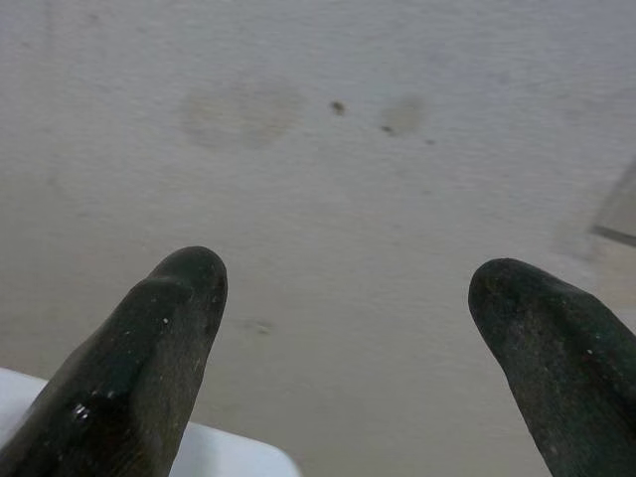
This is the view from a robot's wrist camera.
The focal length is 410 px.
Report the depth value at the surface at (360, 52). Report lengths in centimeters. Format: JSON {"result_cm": 22.9}
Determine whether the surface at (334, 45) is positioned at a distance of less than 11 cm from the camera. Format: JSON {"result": false}
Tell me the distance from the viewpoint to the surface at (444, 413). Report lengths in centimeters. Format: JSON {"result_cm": 34.5}
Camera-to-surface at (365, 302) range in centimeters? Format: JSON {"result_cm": 30.6}
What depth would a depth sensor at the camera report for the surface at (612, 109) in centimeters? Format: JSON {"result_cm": 22.9}
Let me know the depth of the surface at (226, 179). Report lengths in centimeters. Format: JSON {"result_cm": 27.2}
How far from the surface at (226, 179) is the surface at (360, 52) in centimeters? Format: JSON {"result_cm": 11.8}
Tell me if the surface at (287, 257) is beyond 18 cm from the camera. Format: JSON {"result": true}
